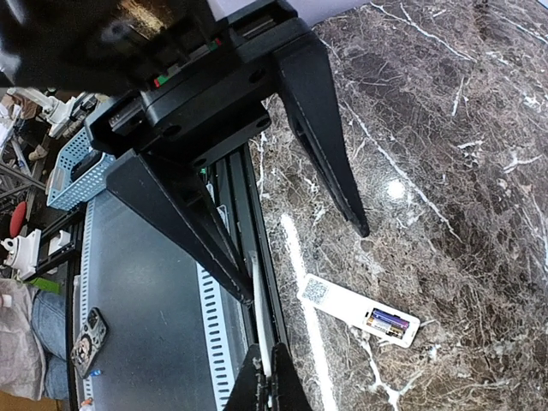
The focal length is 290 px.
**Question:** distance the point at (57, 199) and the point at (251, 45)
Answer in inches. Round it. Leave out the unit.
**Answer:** 31

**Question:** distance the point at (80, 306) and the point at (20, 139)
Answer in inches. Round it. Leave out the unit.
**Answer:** 130

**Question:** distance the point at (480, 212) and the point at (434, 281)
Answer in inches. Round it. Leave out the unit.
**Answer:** 4

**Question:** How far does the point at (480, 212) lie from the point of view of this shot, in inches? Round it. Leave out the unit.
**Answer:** 12

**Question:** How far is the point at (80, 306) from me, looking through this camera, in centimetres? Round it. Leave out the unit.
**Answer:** 57

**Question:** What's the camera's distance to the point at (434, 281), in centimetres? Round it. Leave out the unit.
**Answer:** 29

